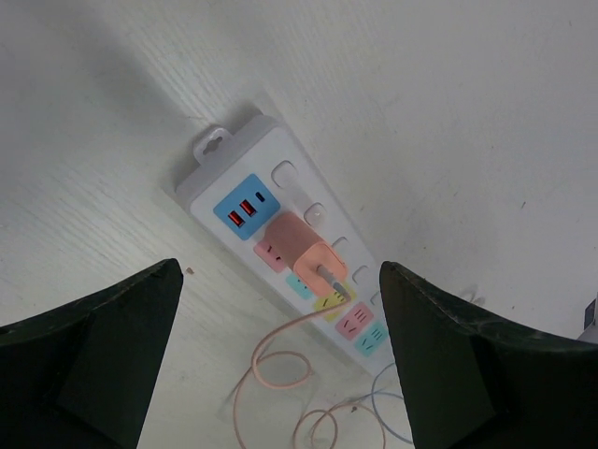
### Say whether the plug appears up or down from the white power strip in the image.
A: up
B: down
B

### To line the gripper up with the white power strip along the image's horizontal axis, should it move left or right?
A: right
B: left
B

### Would going 20 cm forward leave the gripper's fingertips short of the white power strip?
A: Yes
B: No
B

